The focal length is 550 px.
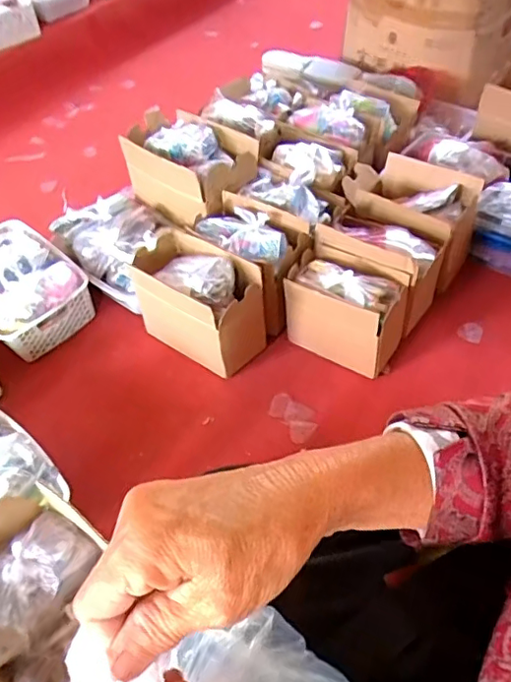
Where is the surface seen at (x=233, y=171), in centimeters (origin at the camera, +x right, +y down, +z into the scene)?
(-4.1, -32.5, 106.5)

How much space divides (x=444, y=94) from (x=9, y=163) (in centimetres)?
123.5

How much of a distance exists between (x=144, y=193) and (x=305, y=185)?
371 millimetres

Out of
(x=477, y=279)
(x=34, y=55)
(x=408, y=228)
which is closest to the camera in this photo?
(x=408, y=228)

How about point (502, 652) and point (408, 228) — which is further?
point (408, 228)

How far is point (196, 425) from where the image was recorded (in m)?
0.938

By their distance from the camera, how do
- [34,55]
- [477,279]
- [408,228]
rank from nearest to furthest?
[408,228] < [477,279] < [34,55]

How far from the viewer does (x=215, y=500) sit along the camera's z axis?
0.763 feet

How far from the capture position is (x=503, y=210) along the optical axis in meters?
1.013

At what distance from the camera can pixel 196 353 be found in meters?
0.983

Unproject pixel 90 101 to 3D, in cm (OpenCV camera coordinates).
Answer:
(-50.9, -73.6, 171.2)

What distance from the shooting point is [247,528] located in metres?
0.225

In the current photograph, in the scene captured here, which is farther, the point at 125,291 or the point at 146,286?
the point at 125,291

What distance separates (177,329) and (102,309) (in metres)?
0.218

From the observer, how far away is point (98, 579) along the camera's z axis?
222mm

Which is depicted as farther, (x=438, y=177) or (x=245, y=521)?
(x=438, y=177)

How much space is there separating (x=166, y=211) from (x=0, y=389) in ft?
1.575

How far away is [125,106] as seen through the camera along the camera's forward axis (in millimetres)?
1670

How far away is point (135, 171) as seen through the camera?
1.151m

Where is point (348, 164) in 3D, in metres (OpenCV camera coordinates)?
(0.181, -0.344, 1.084)

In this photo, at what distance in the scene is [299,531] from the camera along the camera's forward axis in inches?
9.22

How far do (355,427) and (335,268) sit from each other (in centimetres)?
28.9

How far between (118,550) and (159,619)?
0.113 ft
